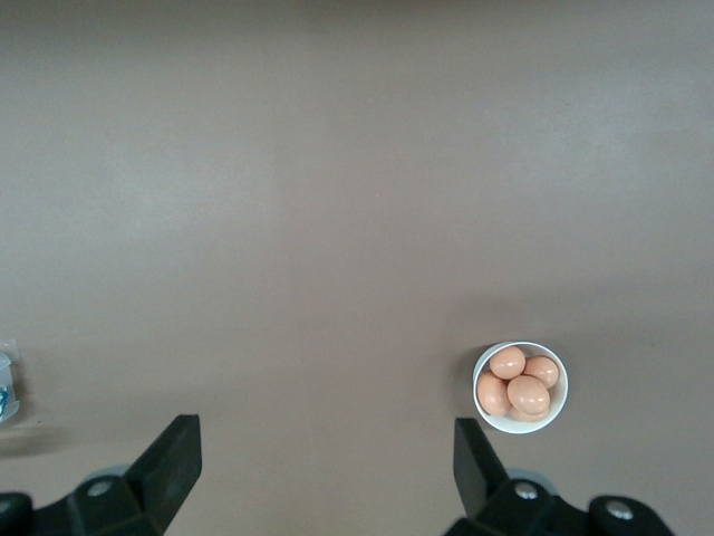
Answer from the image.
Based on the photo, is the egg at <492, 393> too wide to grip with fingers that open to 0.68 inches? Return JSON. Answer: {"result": true}
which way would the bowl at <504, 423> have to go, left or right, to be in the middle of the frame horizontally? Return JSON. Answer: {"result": "left"}
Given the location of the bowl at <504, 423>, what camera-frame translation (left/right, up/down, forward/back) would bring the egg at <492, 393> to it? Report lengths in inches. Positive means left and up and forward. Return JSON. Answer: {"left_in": -0.7, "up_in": -1.5, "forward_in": 0.2}
